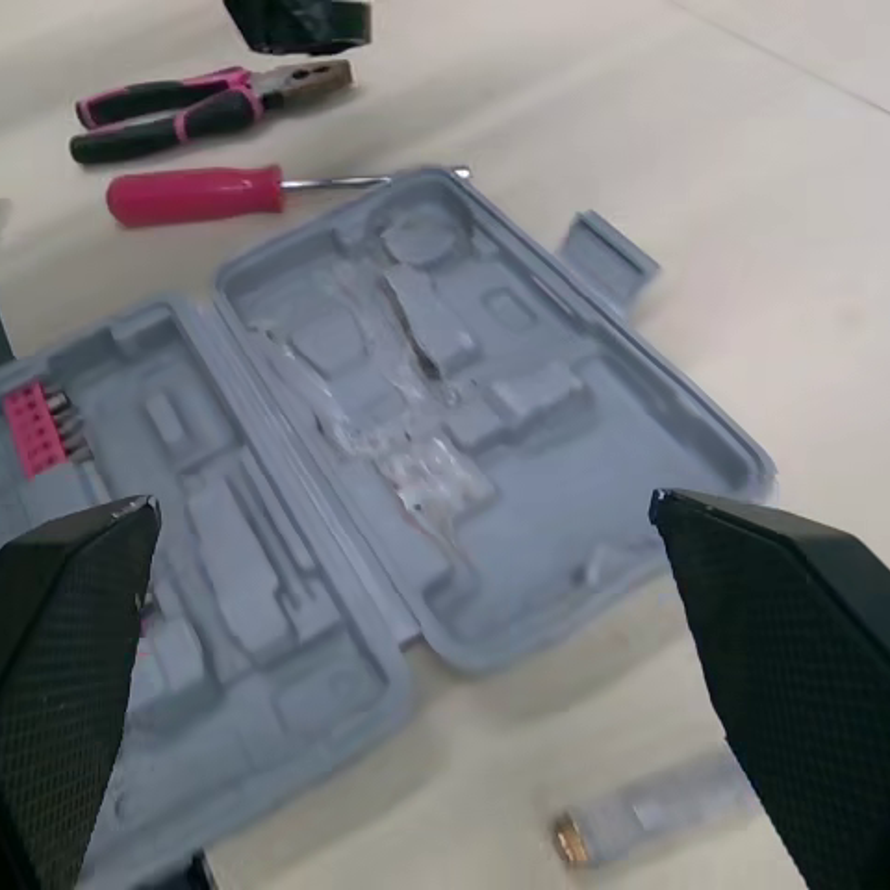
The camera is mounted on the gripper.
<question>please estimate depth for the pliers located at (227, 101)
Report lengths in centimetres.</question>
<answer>Maybe 37.7 cm.</answer>
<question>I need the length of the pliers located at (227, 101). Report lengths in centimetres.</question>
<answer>15.7 cm end to end.</answer>
